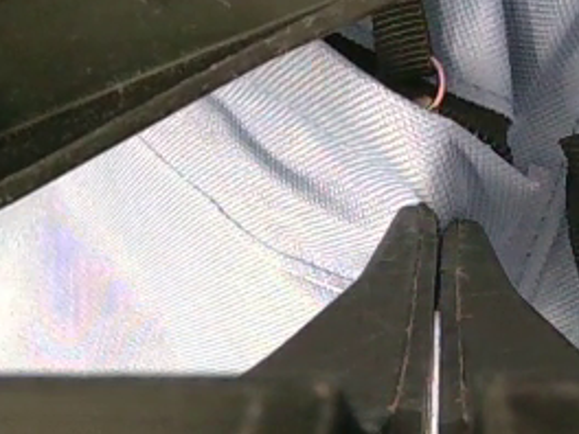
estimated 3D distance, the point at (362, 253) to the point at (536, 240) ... 1.4in
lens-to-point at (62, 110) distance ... 4.8in
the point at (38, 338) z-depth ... 12.6in
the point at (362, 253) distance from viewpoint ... 6.9in
